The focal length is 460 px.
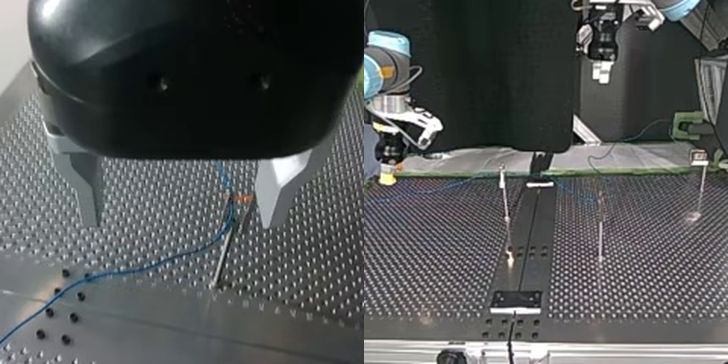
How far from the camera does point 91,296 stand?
0.573 m

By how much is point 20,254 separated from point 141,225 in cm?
17.6

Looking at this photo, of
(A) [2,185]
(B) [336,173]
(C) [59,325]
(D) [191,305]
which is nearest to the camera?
(C) [59,325]

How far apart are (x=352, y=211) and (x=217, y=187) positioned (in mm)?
213

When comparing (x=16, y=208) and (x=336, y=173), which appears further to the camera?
(x=336, y=173)

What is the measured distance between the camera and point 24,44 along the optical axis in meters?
1.654

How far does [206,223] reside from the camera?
2.269 feet

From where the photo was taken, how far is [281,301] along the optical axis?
1.987 ft

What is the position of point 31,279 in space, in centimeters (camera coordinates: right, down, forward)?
(-19.5, 12.6, 58.0)

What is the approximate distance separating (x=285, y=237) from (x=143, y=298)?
0.238 metres

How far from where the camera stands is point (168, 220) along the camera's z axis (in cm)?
68.8

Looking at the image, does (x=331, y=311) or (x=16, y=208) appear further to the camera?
(x=16, y=208)

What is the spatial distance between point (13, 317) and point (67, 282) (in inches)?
3.10

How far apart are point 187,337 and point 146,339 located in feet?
0.161

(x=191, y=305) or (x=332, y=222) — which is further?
(x=332, y=222)

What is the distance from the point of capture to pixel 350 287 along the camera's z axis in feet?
2.089

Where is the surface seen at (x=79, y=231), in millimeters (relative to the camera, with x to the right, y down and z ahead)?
(-147, 71, 650)

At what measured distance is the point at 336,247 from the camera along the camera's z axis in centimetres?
68.6

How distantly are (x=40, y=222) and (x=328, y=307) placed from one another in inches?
16.12

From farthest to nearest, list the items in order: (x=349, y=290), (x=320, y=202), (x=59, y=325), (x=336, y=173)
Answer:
1. (x=336, y=173)
2. (x=320, y=202)
3. (x=349, y=290)
4. (x=59, y=325)

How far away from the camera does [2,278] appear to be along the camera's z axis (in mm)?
576

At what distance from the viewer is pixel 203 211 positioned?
2.326 feet

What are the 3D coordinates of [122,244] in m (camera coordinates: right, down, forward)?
(-0.084, 0.089, 0.642)
